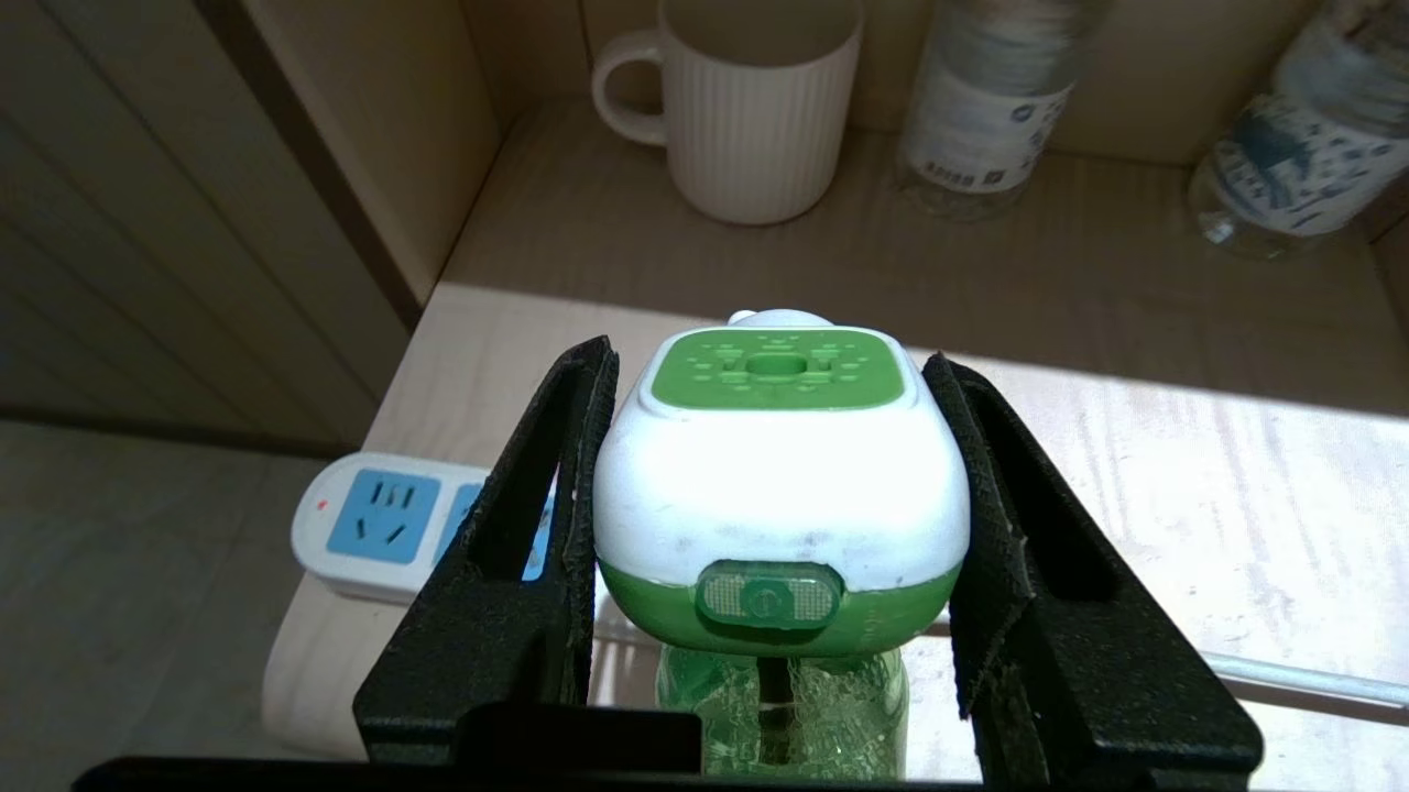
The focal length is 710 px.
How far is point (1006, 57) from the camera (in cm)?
29.3
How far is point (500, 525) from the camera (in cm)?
8.5
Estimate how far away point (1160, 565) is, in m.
0.291
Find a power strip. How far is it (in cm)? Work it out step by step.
Location: (385, 523)
Edge pixels: (374, 598), (397, 456)
Apparent size = sqrt((397 - 374)^2 + (598 - 456)^2) = 144 px
True size ≈ 5.6 cm
Distance = focal length * true size / apparent size = 710 * 5.6 / 144 = 27.6 cm
